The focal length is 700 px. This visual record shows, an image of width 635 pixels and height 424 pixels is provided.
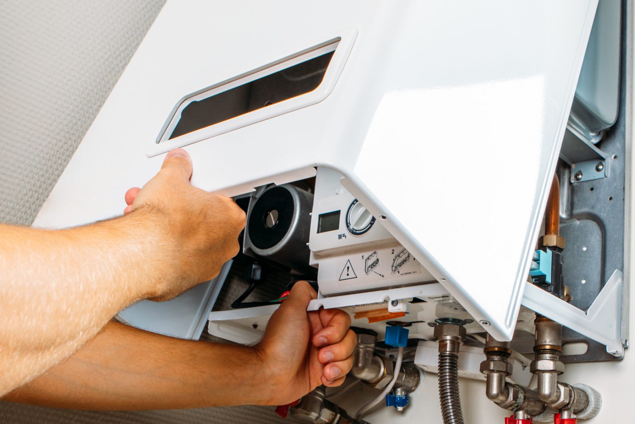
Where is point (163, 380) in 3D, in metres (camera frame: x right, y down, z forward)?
(-0.20, 0.22, 0.90)

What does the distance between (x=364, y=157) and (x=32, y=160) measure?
2.10ft

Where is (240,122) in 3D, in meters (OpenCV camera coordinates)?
(-0.08, -0.09, 0.72)

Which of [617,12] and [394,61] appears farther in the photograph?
[617,12]

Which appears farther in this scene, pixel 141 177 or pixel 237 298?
pixel 237 298

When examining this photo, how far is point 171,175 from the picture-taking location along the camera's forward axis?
2.36 ft

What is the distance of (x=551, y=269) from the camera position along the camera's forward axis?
862 millimetres

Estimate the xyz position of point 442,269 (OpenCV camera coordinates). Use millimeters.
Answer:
(110, 51, 608)

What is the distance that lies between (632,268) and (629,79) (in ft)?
0.98

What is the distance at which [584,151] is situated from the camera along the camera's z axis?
3.28 feet

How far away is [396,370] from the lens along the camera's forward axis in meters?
1.04

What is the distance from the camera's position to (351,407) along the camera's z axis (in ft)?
3.95

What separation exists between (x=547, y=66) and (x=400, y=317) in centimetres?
34

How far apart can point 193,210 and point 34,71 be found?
0.51 m

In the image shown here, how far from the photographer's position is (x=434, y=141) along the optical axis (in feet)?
2.11

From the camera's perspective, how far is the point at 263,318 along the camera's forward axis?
0.94 meters

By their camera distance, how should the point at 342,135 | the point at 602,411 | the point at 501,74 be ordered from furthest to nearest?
the point at 602,411
the point at 501,74
the point at 342,135

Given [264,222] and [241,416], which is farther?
[241,416]

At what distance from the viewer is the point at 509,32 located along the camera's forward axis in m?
0.76

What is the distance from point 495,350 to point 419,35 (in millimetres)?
419

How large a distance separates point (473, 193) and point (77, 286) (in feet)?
1.20

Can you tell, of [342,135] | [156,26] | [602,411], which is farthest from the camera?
[156,26]

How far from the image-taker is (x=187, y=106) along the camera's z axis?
0.87m
